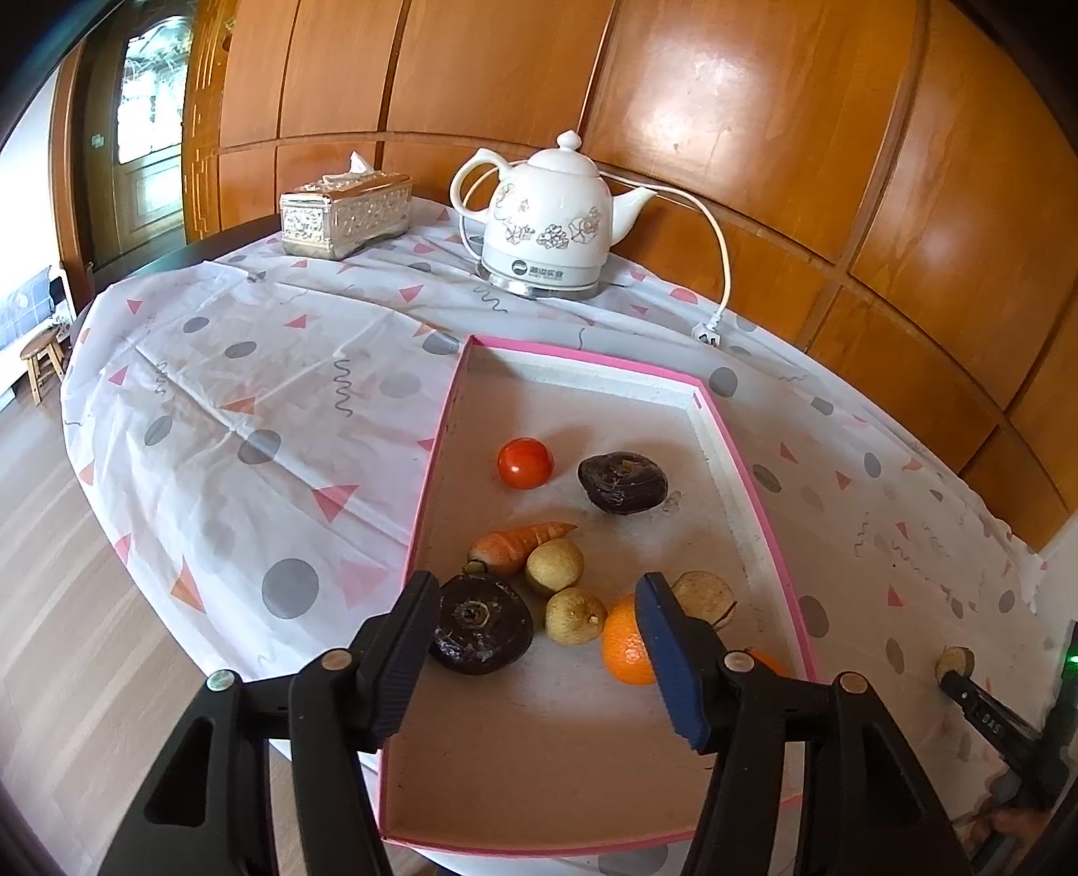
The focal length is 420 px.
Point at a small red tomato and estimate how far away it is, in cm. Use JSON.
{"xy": [525, 463], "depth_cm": 21.7}
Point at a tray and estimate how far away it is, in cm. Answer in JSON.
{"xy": [544, 755], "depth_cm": 13.6}
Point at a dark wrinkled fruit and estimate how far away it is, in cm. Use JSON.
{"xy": [484, 622], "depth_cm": 15.0}
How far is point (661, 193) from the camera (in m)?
0.434
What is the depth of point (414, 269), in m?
0.414
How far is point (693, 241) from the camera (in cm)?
45.7
